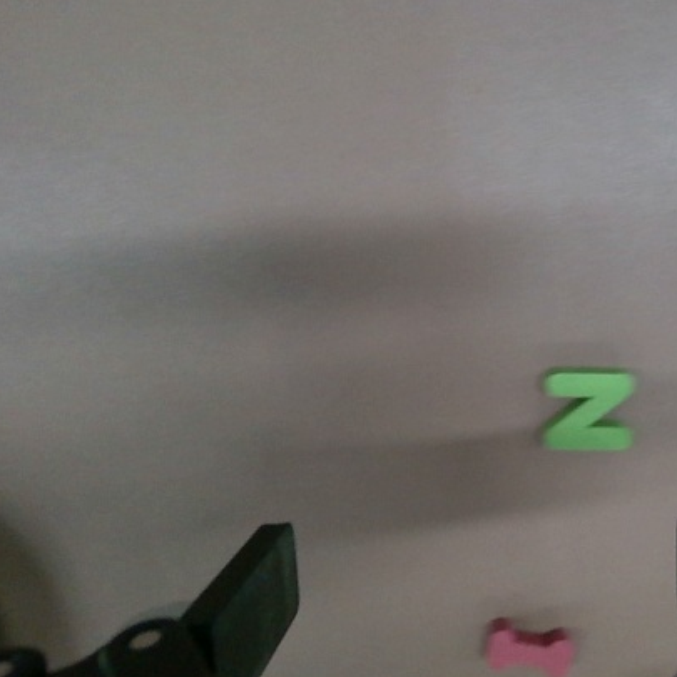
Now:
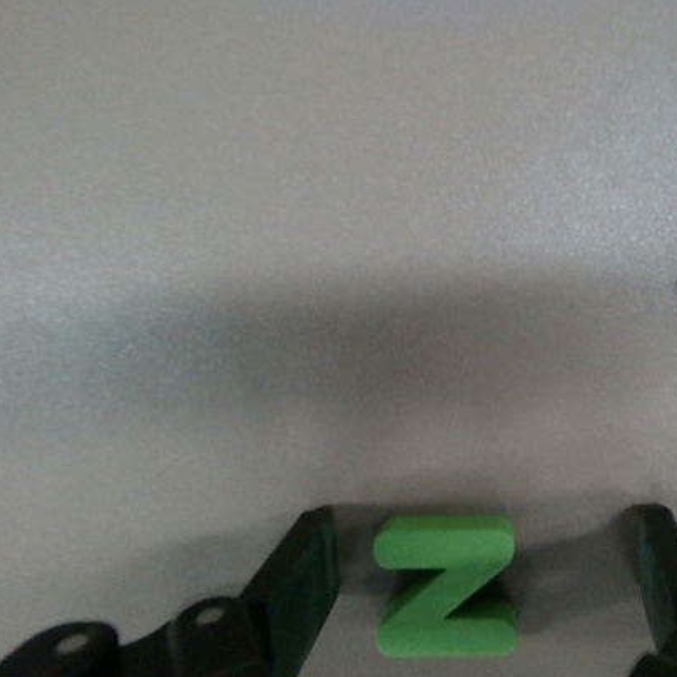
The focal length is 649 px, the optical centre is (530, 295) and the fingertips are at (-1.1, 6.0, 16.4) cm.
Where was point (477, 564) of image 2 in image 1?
[611, 394]
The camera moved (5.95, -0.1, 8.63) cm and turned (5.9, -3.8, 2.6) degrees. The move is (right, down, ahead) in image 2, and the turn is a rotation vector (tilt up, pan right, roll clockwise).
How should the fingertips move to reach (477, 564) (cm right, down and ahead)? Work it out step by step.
In image 1: (611, 394)
Lens distortion: small
With the camera's turn undone = (611, 394) rotated by (-5.9, 3.8, -2.6) degrees = (664, 460)
Disparity in x = 664 - 477 = 187 px
Pixels from centre = 664 - 530 = 134 px
Depth = (focal length * move right - pixels from centre * move ahead) / disparity = (649 * 5.95 - 134 * 8.63) / 187 = (3861.55 - 1156.42) / 187 = 2705.13 / 187 = 14.5 cm
Right of the camera = (x - centre x) * depth / focal length = (477 - 530) * 14.5 / 649 = -1.2 cm
Down from the camera = (y - centre y) * depth / focal length = (564 - 295) * 14.5 / 649 = 6.0 cm
Offset = (right, down, depth) - fingertips = (-1.2, 6.0, 14.5) - (-1.1, 6.0, 16.4) = (-0.1, 0.0, -1.9) cm
Between the fingers? yes
